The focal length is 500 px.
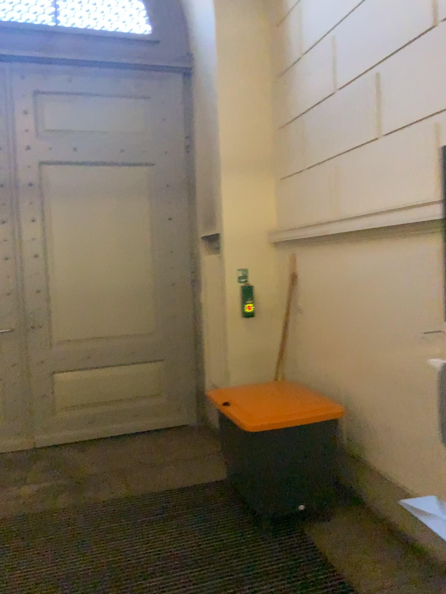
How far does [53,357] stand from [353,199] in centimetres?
293

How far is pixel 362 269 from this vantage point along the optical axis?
2.92 m

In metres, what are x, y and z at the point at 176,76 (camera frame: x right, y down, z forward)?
(-0.42, -1.99, 4.59)

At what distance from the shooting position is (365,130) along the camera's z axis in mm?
2785

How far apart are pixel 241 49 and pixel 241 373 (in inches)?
104

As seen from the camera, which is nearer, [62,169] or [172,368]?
[62,169]

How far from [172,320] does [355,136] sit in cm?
249

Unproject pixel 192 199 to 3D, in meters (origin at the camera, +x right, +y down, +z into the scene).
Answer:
(-0.27, -0.84, 4.58)

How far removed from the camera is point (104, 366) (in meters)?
4.53

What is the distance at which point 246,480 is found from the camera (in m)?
2.87

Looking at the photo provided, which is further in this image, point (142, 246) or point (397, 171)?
point (142, 246)

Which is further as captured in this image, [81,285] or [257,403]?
[81,285]

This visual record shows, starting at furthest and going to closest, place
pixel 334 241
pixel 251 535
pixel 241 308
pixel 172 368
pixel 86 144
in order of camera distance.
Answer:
pixel 172 368 > pixel 86 144 > pixel 241 308 > pixel 334 241 > pixel 251 535

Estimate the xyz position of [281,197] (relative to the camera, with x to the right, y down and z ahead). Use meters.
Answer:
(0.47, -0.75, 3.95)

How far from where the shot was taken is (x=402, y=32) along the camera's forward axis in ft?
8.25

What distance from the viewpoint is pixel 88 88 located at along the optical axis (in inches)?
172

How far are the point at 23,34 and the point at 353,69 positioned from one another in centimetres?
293

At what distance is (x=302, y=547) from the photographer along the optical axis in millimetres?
2668

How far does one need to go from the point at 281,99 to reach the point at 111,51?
165 centimetres

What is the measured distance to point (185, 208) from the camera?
4645 millimetres

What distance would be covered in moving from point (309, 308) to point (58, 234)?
230cm

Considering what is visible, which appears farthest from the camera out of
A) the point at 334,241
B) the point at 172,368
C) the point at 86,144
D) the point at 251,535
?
the point at 172,368

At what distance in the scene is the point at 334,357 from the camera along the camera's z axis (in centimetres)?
328
